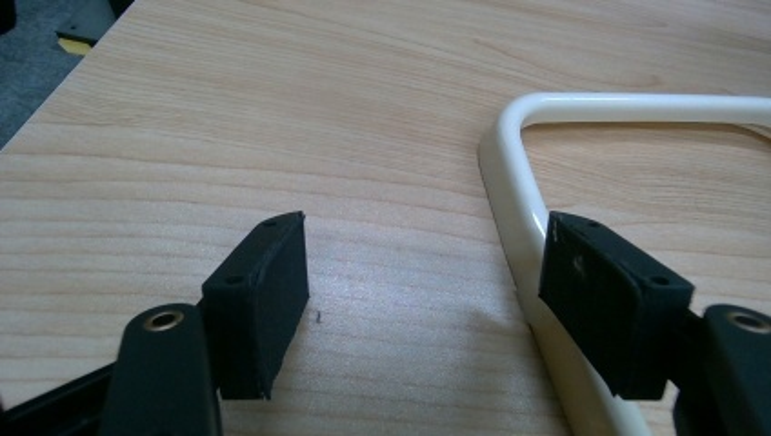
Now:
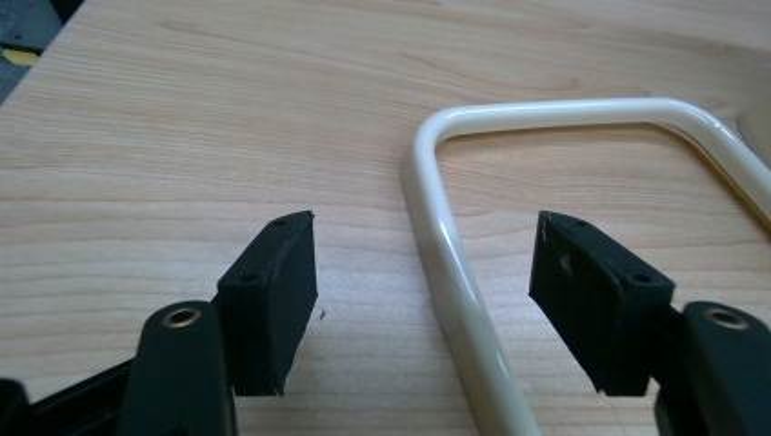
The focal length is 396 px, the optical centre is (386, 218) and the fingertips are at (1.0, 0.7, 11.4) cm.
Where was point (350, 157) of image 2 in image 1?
[424, 138]
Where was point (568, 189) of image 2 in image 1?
[656, 189]
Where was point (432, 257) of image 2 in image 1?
[518, 246]
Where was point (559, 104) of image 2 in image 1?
[648, 97]
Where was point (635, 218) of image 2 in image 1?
[733, 225]
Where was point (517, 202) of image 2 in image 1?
[601, 197]
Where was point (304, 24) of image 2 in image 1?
[374, 5]
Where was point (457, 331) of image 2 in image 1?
[544, 327]
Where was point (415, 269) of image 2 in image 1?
[496, 258]
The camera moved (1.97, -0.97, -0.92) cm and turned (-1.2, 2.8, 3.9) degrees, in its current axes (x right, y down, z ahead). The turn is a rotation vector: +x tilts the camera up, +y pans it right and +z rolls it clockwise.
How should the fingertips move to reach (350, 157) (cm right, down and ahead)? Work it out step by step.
In image 1: (424, 138)
Lens distortion: small
Without the rotation = (424, 138) rotated by (1.2, -2.8, -3.9) degrees = (399, 128)
Disparity in x = 399 - 350 = 49 px
Pixels from centre = 399 - 386 = 13 px
Depth = (focal length * move right - pixels from centre * move ahead) / disparity = (396 * 1.97 - 13 * (-0.92)) / 49 = (780.12 - (-11.96)) / 49 = 792.08 / 49 = 16.2 cm
Right of the camera = (x - centre x) * depth / focal length = (350 - 386) * 16.2 / 396 = -1.5 cm
Down from the camera = (y - centre y) * depth / focal length = (157 - 218) * 16.2 / 396 = -2.5 cm
Offset = (right, down, depth) - fingertips = (-1.5, -2.5, 16.2) - (1.0, 0.7, 11.4) = (-2.5, -3.2, 4.8) cm
Would the fingertips close on that exact spot? no
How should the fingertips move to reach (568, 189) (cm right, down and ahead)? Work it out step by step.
In image 1: (656, 189)
Lens distortion: small
Without the rotation = (656, 189) rotated by (1.2, -2.8, -3.9) degrees = (626, 165)
Disparity in x = 626 - 568 = 58 px
Pixels from centre = 626 - 386 = 240 px
Depth = (focal length * move right - pixels from centre * move ahead) / disparity = (396 * 1.97 - 240 * (-0.92)) / 58 = (780.12 - (-220.8)) / 58 = 1000.92 / 58 = 17.3 cm
Right of the camera = (x - centre x) * depth / focal length = (568 - 386) * 17.3 / 396 = 8.0 cm
Down from the camera = (y - centre y) * depth / focal length = (189 - 218) * 17.3 / 396 = -1.3 cm
Offset = (right, down, depth) - fingertips = (8.0, -1.3, 17.3) - (1.0, 0.7, 11.4) = (7.0, -2.0, 5.9) cm
Would the fingertips close on that exact spot? no
